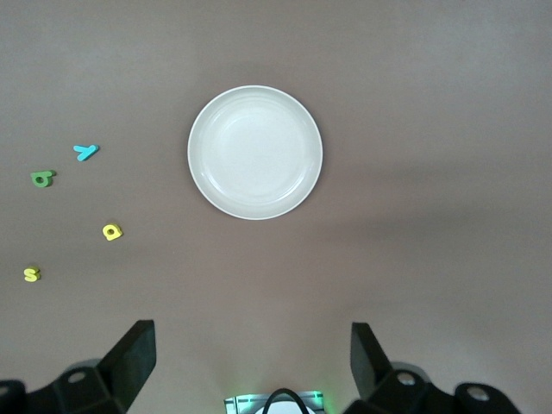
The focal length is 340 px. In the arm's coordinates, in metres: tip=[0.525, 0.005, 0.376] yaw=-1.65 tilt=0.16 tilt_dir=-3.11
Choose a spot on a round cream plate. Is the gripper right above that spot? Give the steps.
Round cream plate: pixel (255, 142)
Where the gripper would land: (263, 180)
Error right in the image: about -0.011 m
Error up in the image: about 0.059 m
Image right, in the arm's axes = (cos(yaw), sin(yaw)) = (cos(-1.65), sin(-1.65)) = (-0.079, -0.997)
Image up, in the arm's axes = (-sin(yaw), cos(yaw)) = (0.997, -0.079)
Move = error right * image right + error up * image up = -0.011 * (-0.079, -0.997) + 0.059 * (0.997, -0.079) = (0.060, 0.006) m
New position = tip + move = (0.525, 0.005) + (0.060, 0.006) = (0.585, 0.011) m
Distance to move = sqrt(0.060^2 + 0.006^2) = 0.060 m
Lined up (within 0.02 m)? 0.060 >= 0.02, so no
